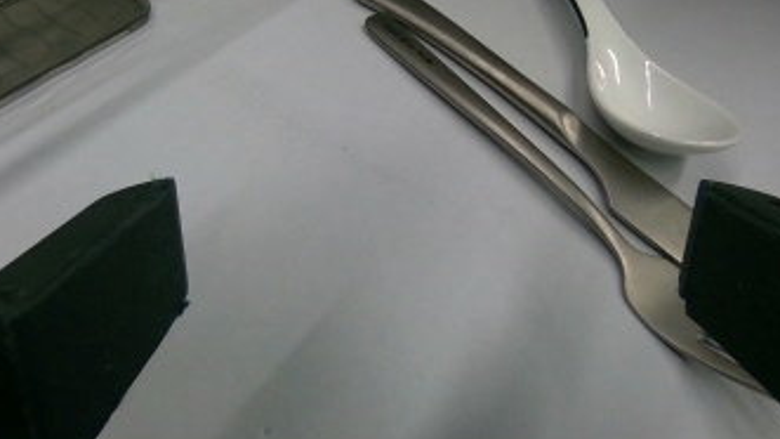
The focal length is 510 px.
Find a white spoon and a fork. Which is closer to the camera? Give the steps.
White spoon: at (663, 114), depth ~ 17.4 cm
Fork: at (656, 303), depth ~ 13.5 cm
Compare the depths: 13.5 < 17.4
Closer to the camera: fork
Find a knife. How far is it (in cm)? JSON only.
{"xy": [651, 211], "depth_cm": 15.3}
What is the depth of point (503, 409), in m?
0.117
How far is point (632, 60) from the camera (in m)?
0.190
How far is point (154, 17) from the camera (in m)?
0.201
